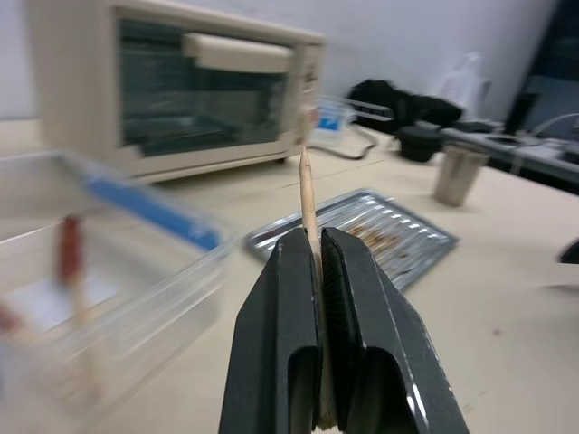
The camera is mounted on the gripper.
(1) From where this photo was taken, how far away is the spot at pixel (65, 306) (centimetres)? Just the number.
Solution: 22.3
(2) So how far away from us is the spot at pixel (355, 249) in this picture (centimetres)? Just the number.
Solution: 8.1
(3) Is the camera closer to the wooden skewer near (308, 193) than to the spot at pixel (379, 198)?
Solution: yes
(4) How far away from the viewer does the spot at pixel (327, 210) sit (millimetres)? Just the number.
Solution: 431
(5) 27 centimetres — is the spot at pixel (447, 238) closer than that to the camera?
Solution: no
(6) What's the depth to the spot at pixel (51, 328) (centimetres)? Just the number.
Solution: 20.5
